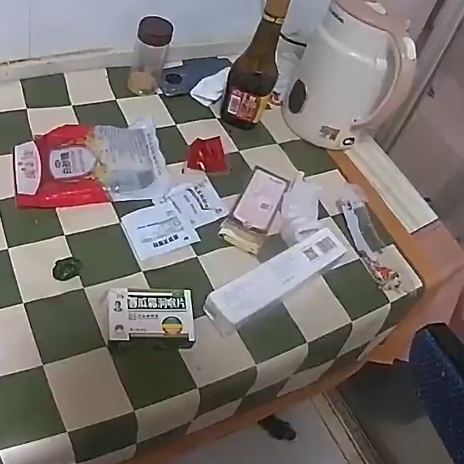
<question>In image coordinates, is the pink-labelled box @ x=256, y=209 located right or left of the jar?</question>
<answer>right</answer>
<question>Going by the picture alone, is the jar up or down from the green-and-white medicine box @ x=152, y=318? One word.</question>
<answer>up</answer>
<question>Which way, left or right, should the green-and-white medicine box @ x=152, y=318 be dragged across the image to reach the long white carton @ x=276, y=283?</question>
<answer>right</answer>
